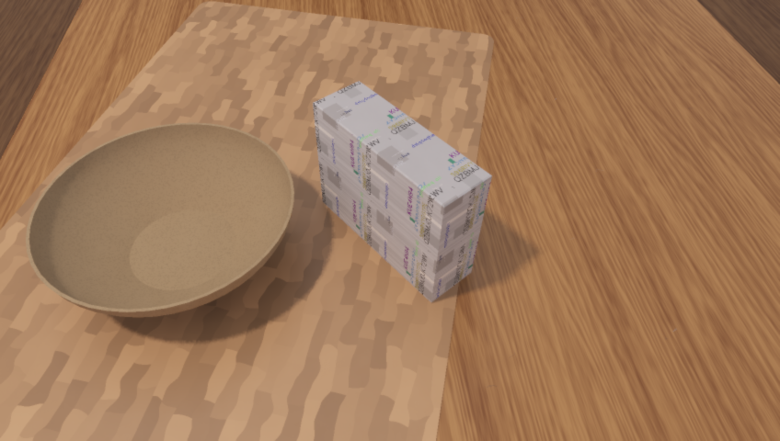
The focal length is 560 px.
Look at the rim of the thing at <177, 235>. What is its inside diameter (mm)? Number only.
158
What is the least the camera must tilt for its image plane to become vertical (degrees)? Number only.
48
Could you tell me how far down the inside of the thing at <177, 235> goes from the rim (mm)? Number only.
45
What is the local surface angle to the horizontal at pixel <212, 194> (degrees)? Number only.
34
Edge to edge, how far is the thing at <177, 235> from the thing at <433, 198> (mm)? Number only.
23
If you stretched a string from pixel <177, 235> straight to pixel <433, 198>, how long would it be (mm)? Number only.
200
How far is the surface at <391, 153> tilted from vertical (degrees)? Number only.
90
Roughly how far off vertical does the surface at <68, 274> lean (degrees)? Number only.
43
